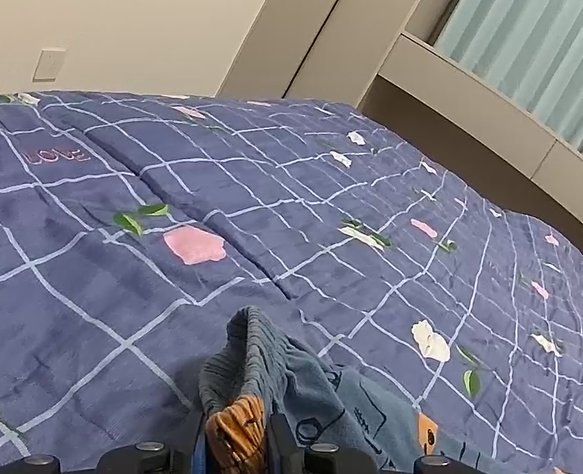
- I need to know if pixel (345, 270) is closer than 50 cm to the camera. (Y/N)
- Y
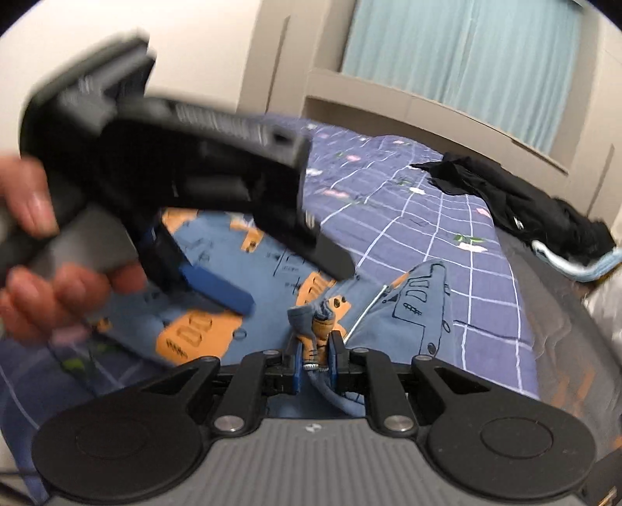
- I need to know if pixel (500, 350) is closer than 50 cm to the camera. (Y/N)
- Y
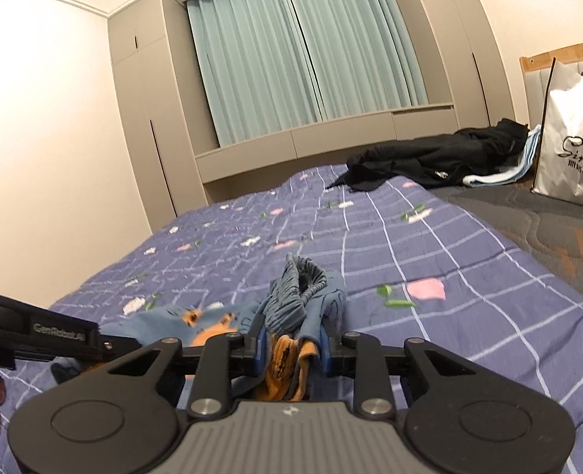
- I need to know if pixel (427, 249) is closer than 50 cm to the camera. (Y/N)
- Y
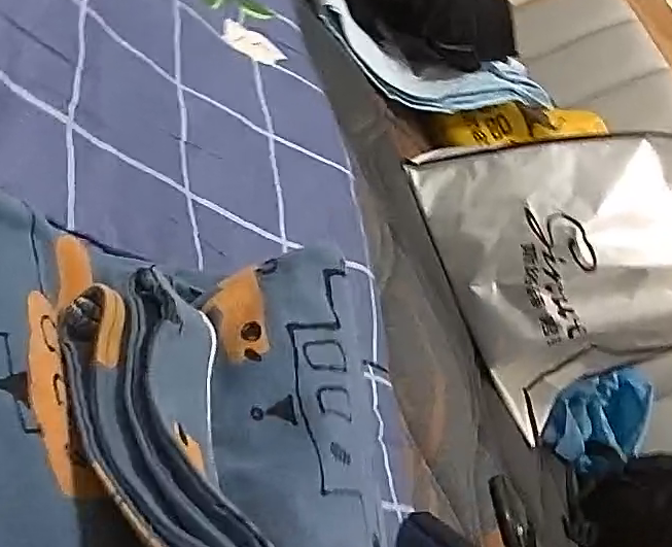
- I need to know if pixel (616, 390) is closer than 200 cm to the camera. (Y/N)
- Y
